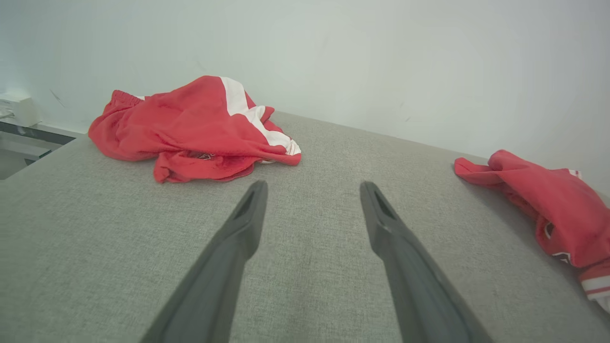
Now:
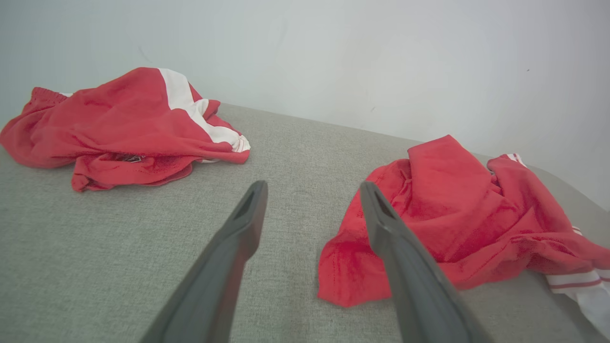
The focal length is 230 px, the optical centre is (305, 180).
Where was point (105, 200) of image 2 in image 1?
[182, 191]
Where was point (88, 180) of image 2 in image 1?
[170, 173]
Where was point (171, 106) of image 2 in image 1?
[230, 112]
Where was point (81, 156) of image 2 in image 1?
[163, 152]
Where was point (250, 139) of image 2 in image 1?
[300, 143]
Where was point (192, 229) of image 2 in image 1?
hidden
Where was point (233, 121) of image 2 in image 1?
[282, 126]
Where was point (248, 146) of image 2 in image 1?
[298, 150]
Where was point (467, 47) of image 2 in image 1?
[512, 59]
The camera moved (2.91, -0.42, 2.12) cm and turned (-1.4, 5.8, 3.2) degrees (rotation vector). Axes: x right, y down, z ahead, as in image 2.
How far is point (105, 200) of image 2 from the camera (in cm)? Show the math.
Match in image 1: (182, 191)
Lens distortion: too large to triangulate
Estimated depth ≈ 19.3 cm
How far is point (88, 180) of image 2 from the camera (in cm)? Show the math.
Match in image 1: (170, 173)
Lens distortion: too large to triangulate
Estimated depth ≈ 19.3 cm
